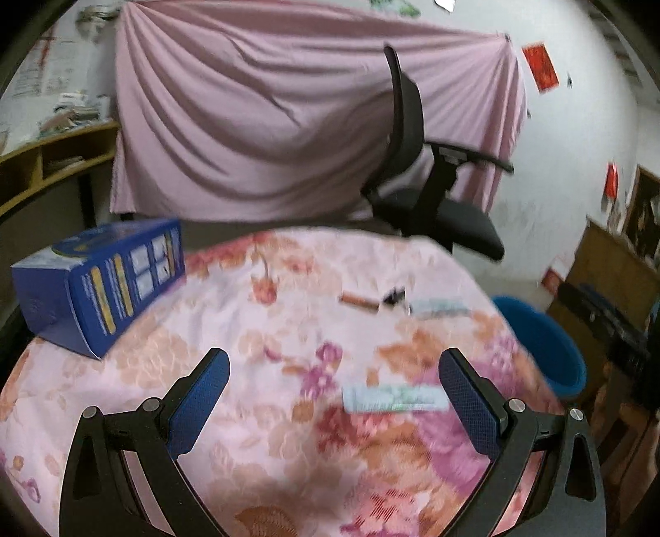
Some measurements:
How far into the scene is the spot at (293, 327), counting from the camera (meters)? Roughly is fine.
The distance from the camera to the spot at (293, 327) is 0.21 meters.
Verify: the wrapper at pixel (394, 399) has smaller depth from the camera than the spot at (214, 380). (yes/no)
no
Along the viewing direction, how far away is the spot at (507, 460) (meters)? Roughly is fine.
From the viewpoint of this photo, the spot at (507, 460) is 0.04 meters away.
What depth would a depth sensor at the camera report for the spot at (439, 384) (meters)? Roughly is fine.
The spot at (439, 384) appears at a camera distance of 0.18 meters.
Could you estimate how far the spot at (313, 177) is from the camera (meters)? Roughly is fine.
From where the picture was taken, the spot at (313, 177) is about 0.97 meters away.
